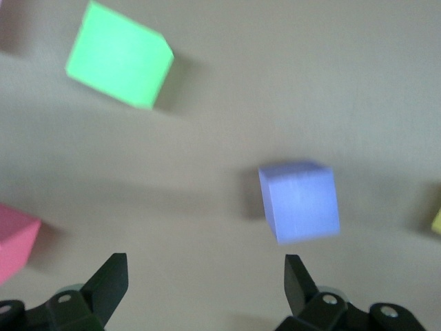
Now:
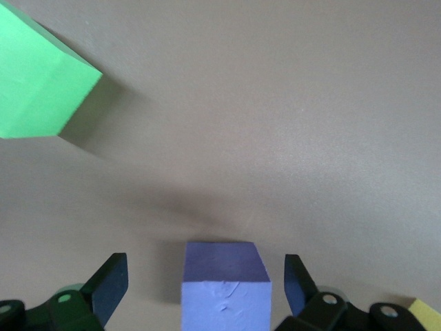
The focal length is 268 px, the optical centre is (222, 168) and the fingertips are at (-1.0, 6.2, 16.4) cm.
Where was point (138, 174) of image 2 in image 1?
[212, 125]
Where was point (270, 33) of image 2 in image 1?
out of view
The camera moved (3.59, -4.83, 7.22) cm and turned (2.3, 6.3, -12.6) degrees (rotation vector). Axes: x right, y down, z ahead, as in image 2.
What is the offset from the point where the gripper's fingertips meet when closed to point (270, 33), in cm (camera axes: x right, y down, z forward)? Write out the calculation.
Match in image 1: out of view, so can't triangulate
Estimated depth ≈ 20.7 cm
Right of the camera = (x - centre x) × depth / focal length = (270 - 222) × 20.7 / 268 = 3.7 cm
Down from the camera = (y - centre y) × depth / focal length = (33 - 168) × 20.7 / 268 = -10.4 cm
From the fingertips = (right, down, depth) - fingertips = (3.7, -10.4, 20.7) - (-1.0, 6.2, 16.4) = (4.7, -16.6, 4.3) cm
Is that point where the fingertips would close? no
